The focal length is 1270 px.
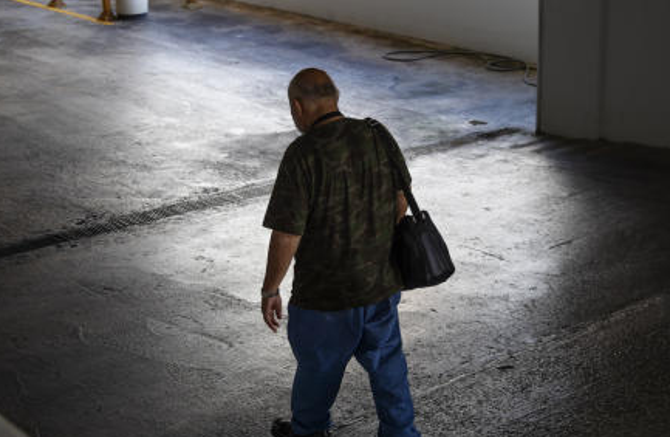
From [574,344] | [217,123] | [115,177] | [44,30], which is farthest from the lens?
[44,30]

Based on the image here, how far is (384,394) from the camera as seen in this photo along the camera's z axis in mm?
5466

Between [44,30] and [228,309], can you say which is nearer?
[228,309]

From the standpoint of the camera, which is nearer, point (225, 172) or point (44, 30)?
point (225, 172)

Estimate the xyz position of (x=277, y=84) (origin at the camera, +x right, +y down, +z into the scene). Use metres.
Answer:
(-0.65, -1.53, 14.48)

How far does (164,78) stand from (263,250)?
260 inches

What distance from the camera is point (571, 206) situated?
31.0 ft

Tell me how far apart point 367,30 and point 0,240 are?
384 inches

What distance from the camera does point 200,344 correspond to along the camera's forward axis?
708 centimetres

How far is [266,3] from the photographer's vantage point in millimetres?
19997

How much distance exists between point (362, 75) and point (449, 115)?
2399 millimetres

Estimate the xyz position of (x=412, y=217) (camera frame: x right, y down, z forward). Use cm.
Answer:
(33, 0, 542)

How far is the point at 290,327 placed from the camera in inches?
212

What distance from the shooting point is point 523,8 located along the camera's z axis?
1531 centimetres

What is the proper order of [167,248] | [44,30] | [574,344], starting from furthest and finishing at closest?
1. [44,30]
2. [167,248]
3. [574,344]

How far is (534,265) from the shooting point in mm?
8128

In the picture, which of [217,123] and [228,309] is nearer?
[228,309]

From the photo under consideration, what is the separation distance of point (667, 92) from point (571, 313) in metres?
4.36

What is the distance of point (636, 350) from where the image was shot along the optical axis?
21.8ft

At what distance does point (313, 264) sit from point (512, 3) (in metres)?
10.9

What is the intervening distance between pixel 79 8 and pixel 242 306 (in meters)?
13.4

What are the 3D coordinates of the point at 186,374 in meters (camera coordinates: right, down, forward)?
(-0.78, 0.82, 6.68)

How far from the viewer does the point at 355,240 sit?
5171 millimetres
